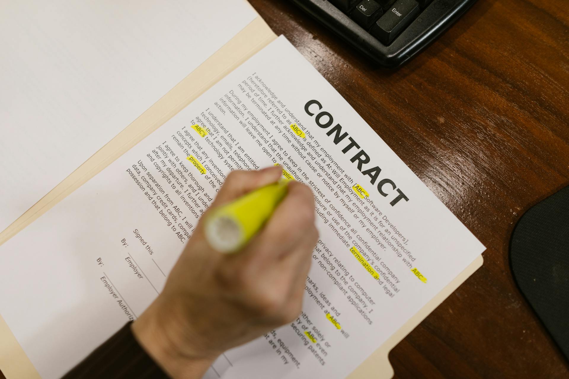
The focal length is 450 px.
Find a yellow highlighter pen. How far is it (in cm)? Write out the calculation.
Pixel: (243, 217)
Endpoints: (209, 244), (289, 180)
Size in the image = √((289 − 209)² + (244 − 180)²) = 102 px
Physical size ≈ 5.8 cm
Distance = focal length × physical size ÷ size in the image = 450 × 5.8 ÷ 102 = 25.6 cm
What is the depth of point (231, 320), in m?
0.30
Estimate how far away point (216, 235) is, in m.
0.25
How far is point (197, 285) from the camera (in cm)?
30.7
